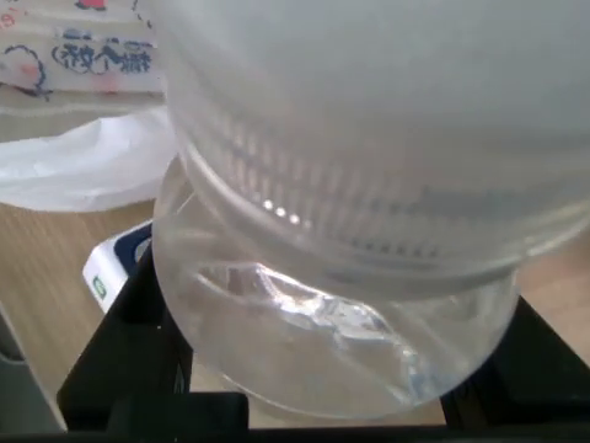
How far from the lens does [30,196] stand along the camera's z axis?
0.881 feet

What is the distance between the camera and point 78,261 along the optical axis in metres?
0.34

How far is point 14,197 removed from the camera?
0.866ft

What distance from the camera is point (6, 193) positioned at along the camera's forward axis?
257 mm

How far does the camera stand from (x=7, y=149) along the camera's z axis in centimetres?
23.4
